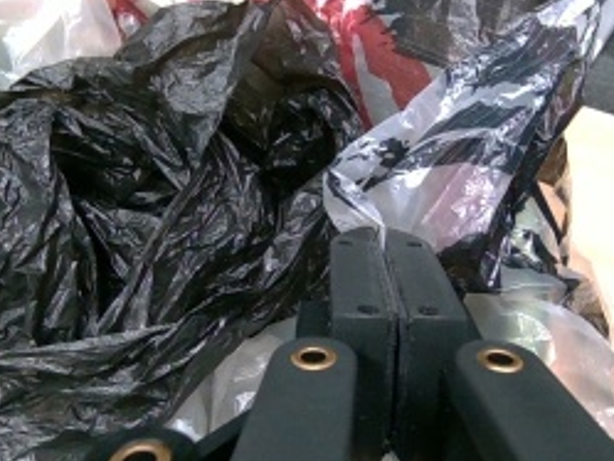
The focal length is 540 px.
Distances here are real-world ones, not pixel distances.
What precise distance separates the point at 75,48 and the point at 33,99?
21 mm

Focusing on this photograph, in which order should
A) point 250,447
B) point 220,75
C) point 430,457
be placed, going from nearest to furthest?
1. point 250,447
2. point 430,457
3. point 220,75

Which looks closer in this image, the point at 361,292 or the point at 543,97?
the point at 361,292

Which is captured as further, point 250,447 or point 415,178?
point 415,178

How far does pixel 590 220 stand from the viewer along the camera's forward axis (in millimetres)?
351

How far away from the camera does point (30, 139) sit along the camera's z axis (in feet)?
0.549

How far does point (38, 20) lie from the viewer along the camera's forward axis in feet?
0.570

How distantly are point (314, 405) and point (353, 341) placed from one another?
0.058 ft

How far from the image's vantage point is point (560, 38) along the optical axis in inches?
5.06

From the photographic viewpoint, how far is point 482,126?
11.1 cm

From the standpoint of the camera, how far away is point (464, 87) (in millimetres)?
122

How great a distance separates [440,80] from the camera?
0.125 meters

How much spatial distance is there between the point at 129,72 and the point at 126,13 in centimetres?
2.4

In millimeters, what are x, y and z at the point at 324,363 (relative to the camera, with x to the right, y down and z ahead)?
(2, 16, 66)

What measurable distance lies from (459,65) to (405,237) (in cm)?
5.6

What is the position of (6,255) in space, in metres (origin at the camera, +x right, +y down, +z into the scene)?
(-0.089, 0.007, 0.162)

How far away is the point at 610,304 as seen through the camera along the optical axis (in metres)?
0.314

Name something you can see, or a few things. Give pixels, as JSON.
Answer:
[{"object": "black bags", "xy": [117, 225]}, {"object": "clear film", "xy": [536, 324]}]
